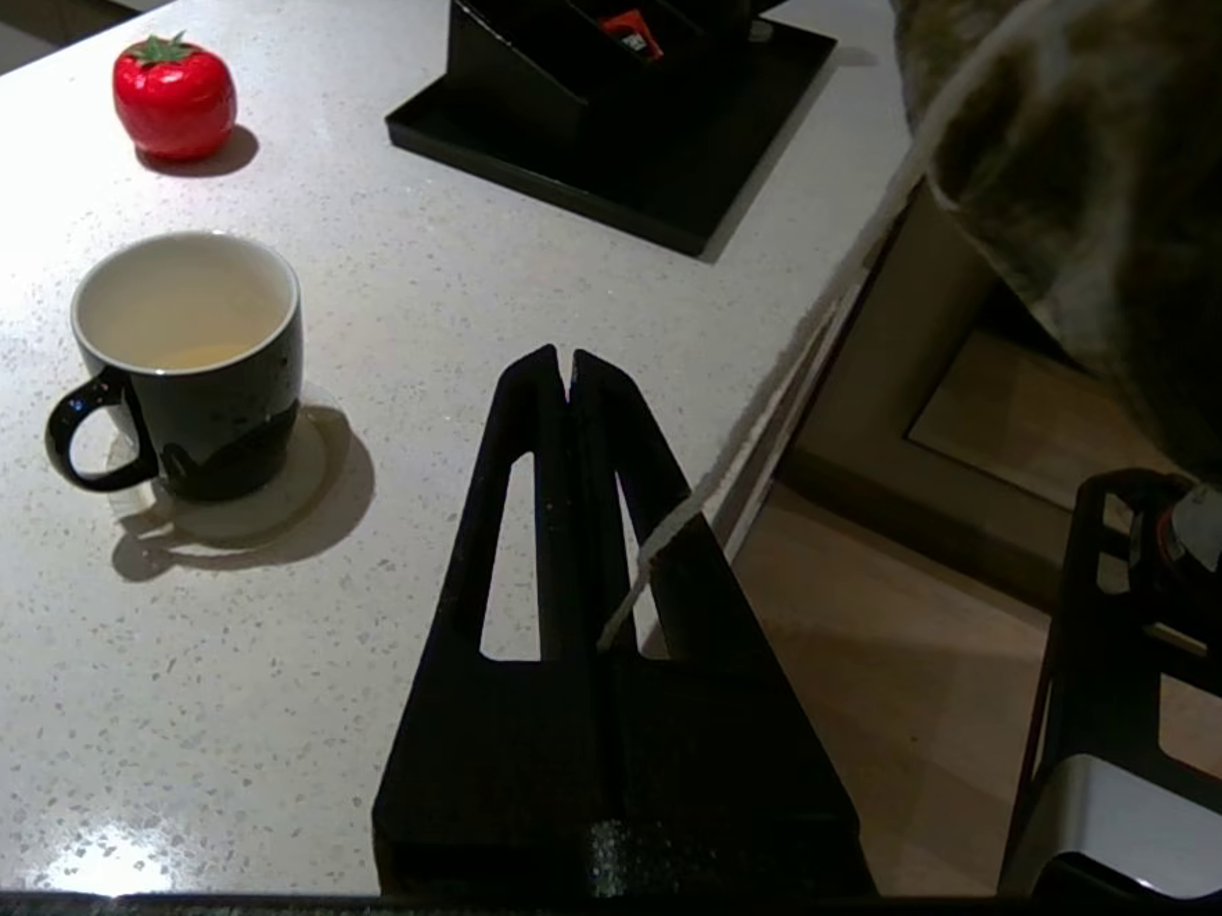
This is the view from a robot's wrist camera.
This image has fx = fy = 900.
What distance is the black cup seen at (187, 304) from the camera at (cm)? about 39.6 cm
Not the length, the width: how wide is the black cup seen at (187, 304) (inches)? about 3.4 in
